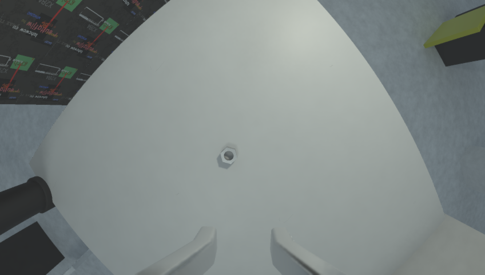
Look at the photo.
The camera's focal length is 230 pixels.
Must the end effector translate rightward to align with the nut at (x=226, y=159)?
no

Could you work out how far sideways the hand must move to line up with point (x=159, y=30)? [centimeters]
16 to the left

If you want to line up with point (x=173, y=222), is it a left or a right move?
left

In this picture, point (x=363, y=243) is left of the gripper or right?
right

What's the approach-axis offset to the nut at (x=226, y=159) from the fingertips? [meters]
0.27

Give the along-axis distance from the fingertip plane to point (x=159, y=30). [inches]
11

